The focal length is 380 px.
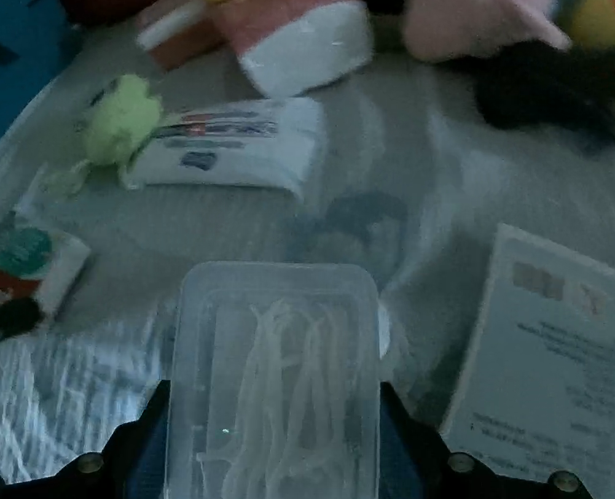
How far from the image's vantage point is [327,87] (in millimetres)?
230

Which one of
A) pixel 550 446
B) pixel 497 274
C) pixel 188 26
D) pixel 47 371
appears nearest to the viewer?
pixel 550 446

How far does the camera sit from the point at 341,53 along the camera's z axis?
0.726ft

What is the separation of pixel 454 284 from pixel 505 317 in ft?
0.094

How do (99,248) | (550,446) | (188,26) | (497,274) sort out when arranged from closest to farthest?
(550,446) → (497,274) → (99,248) → (188,26)

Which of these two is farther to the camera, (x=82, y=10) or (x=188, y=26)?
(x=82, y=10)

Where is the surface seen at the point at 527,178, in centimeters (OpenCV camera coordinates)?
(11.6, -3.9, 17.3)

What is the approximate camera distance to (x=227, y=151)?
19.9 cm

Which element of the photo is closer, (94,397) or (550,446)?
(550,446)

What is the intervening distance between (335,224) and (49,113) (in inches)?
13.02

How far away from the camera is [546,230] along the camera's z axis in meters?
0.157

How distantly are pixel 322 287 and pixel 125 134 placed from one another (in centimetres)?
17.2

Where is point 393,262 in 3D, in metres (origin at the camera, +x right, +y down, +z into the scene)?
(0.038, 0.005, 0.162)

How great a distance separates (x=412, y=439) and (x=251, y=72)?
0.213 m

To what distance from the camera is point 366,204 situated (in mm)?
180

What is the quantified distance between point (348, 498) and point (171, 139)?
0.683 ft

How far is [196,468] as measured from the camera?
9.2 cm

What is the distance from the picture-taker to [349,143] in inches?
7.94

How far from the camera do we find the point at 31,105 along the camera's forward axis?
336mm

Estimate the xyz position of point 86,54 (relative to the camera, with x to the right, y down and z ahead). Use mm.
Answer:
(-267, -253, 367)

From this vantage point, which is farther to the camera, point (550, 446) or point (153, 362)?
point (153, 362)

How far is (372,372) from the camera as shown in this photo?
106 mm

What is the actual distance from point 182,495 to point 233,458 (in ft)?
0.065
